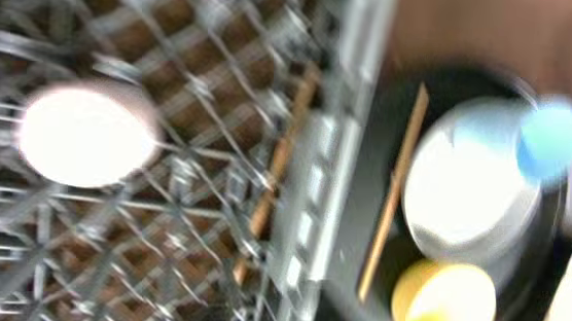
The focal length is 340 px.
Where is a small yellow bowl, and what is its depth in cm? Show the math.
Pixel: (443, 293)
Endpoints: (392, 312), (494, 312)
Size in the image = 494 - 392 = 102 px
Physical size: about 12.0 cm
Distance = focal length * physical size / size in the image = 340 * 12.0 / 102 = 40.0 cm
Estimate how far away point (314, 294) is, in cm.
25.7
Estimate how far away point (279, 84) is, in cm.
30.1
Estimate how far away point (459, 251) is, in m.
0.408
